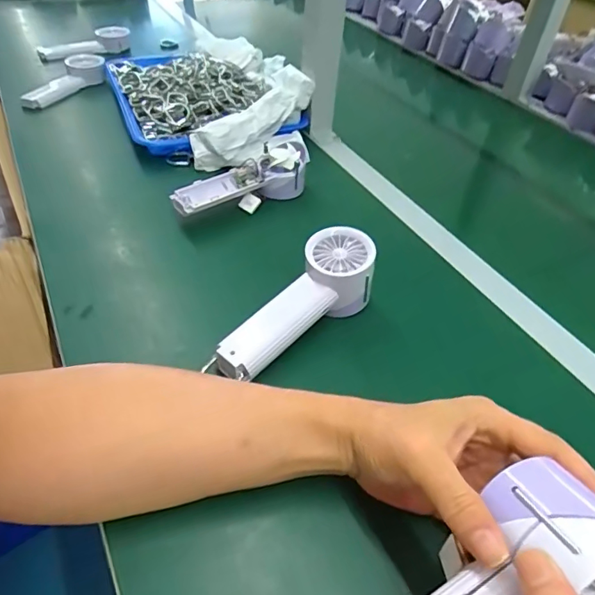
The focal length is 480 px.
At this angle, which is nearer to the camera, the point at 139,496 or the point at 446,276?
the point at 139,496

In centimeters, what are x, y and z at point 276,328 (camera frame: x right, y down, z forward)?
(-1.8, 2.6, 40.5)

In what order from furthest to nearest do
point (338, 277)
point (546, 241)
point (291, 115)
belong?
point (546, 241), point (291, 115), point (338, 277)

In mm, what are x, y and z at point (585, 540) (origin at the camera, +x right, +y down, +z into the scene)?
(125, 106, 208)

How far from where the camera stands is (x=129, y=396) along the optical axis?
301mm

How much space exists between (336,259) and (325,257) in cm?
1.0

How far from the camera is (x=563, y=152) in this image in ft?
2.947

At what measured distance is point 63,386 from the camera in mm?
302

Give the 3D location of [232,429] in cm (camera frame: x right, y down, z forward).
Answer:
(-4.1, 8.2, 29.9)

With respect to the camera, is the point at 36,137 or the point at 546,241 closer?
the point at 36,137

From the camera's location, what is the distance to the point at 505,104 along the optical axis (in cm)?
94.4

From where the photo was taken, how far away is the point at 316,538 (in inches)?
12.37

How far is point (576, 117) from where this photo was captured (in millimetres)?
824

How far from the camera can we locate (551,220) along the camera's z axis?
3.297ft

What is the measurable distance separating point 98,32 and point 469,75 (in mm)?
762

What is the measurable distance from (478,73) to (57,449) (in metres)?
1.017

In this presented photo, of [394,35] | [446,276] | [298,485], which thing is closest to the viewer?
[298,485]

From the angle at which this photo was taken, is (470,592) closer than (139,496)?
Yes

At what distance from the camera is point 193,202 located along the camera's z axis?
546 millimetres

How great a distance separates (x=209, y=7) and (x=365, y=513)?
223.5 cm

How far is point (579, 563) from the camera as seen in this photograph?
0.202 meters

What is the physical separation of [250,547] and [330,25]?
632 mm

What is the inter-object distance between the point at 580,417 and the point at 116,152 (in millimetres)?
629
